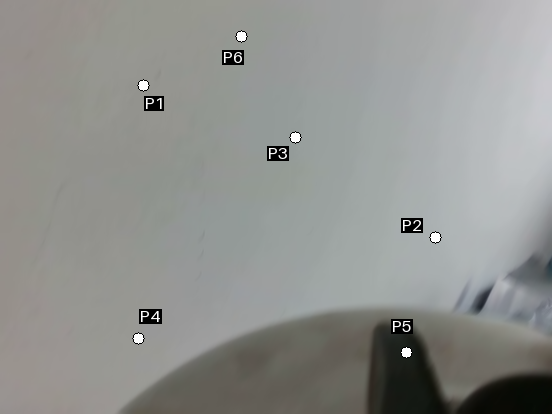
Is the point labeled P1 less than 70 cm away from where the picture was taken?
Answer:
Yep.
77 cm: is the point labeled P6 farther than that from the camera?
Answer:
Nope.
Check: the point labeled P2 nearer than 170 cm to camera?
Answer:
Yep.
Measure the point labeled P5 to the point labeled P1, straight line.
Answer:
35.0 cm.
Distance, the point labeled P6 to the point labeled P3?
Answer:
12.3 cm.
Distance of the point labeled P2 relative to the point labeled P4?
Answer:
53.1 cm.
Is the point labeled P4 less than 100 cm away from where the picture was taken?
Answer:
Yep.
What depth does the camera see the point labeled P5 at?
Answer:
9.7 cm.
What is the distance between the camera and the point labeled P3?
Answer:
55.6 cm.
